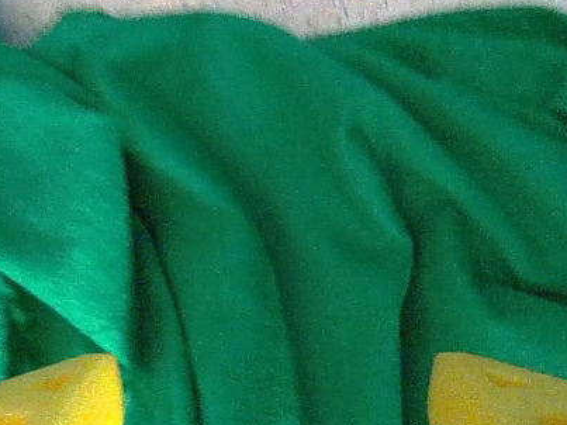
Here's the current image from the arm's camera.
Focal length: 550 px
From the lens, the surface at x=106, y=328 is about 16 cm away.
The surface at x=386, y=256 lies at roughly 17 cm from the camera.
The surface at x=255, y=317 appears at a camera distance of 16 cm.
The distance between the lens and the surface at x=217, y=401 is 16 cm.
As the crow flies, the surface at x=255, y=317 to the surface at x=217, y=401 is 3 cm.
